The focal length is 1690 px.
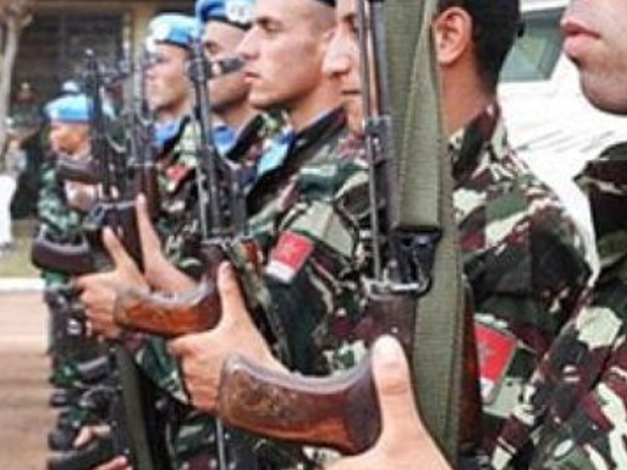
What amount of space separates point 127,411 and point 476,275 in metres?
1.81

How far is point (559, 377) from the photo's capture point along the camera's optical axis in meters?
1.83

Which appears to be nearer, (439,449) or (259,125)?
(439,449)

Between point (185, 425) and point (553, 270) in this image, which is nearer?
point (553, 270)

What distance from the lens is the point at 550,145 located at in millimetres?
9726

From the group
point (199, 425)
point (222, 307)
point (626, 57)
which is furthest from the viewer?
point (199, 425)

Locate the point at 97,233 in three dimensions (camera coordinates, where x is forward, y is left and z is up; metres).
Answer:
(5.27, 0.68, 0.01)

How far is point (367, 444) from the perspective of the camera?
5.88 ft

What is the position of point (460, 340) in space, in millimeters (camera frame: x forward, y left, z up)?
(1913, -164, -118)

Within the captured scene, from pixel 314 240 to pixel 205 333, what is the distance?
28 cm

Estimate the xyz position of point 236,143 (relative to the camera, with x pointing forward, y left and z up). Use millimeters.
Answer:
(5539, 251, 300)

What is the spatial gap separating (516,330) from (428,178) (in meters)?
0.76

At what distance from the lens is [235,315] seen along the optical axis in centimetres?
308

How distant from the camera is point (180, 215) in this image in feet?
17.0

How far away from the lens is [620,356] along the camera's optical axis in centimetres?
170

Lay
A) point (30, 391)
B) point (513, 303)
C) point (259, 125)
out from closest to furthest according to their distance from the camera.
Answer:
point (513, 303) → point (259, 125) → point (30, 391)

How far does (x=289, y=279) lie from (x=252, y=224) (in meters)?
0.67

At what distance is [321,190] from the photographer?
321cm

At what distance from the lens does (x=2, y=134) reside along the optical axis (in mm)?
23211

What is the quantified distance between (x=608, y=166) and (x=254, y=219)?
2067mm

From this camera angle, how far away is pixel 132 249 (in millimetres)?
4554

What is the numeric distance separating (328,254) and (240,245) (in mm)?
278
